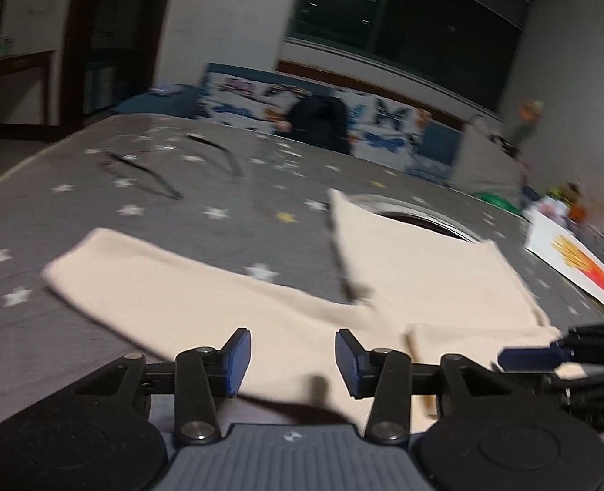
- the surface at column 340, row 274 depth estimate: 0.29 metres.
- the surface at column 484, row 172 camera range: 1.82 metres.
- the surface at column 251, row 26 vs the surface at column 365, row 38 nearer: The surface at column 251, row 26.
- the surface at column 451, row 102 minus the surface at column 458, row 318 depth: 2.11 metres.
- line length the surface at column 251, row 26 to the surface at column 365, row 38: 1.10 metres.
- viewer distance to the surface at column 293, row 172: 0.48 metres.
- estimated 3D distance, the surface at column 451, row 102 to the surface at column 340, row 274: 2.74 metres.
